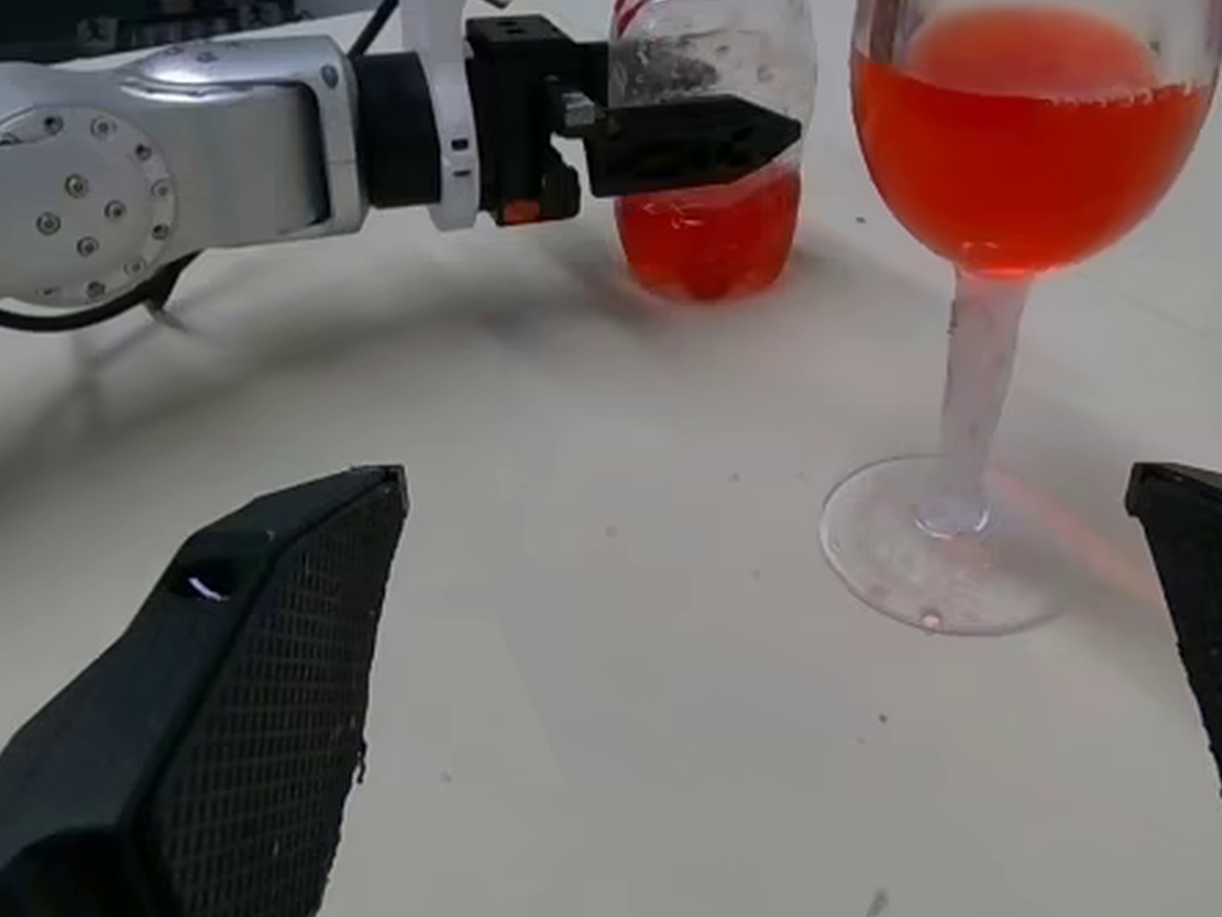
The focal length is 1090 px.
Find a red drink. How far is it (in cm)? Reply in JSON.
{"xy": [1022, 139], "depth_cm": 19.2}
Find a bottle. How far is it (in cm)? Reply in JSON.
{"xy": [711, 20], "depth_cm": 34.1}
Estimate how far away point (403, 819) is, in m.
0.232
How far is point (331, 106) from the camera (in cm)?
32.3
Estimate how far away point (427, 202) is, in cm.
35.7
